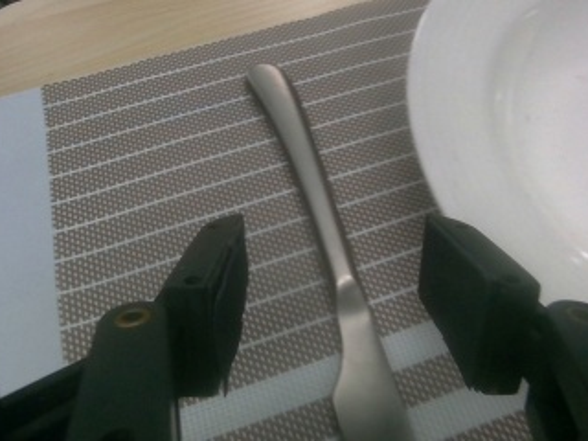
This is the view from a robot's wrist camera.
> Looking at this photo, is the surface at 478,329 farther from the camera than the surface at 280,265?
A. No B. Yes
A.
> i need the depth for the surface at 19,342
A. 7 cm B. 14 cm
B.
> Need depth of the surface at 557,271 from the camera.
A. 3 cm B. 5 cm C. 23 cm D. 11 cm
D.
